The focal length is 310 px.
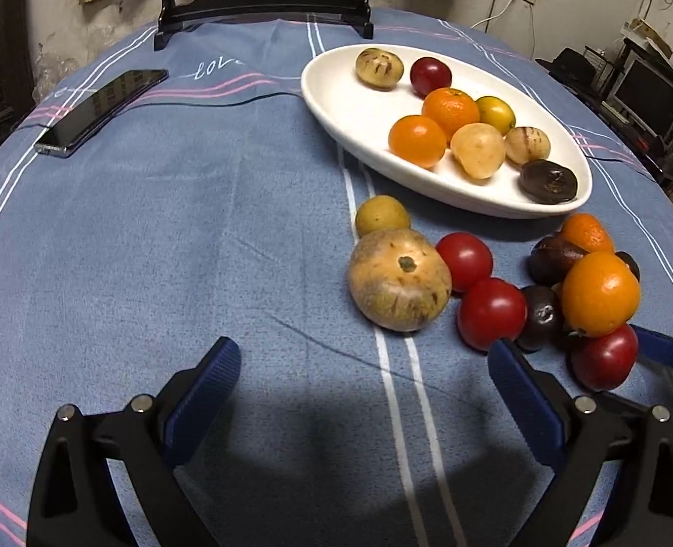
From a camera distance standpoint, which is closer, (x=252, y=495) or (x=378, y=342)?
(x=252, y=495)

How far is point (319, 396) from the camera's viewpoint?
0.113 m

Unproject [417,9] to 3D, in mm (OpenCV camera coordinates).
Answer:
(284, -988, 825)

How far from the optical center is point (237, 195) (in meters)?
0.162

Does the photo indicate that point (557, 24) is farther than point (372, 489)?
Yes

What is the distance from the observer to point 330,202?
6.57 inches

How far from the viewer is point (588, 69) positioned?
73.7 cm

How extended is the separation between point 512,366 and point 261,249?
0.117 m

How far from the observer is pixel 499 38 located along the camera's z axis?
35.06 inches

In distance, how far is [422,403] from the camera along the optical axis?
11.4 cm

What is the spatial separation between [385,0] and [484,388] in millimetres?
1250

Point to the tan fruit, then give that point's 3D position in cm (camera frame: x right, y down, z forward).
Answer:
[399,279], at (2.4, 0.2, 11.6)

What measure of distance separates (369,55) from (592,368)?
0.284m

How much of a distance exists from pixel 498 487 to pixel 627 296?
0.098 metres

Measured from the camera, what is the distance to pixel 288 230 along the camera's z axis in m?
0.154

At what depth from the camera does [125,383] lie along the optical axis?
0.335ft

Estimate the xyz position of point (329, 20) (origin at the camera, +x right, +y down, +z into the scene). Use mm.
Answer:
(-25, -469, 439)

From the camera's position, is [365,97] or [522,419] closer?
[522,419]
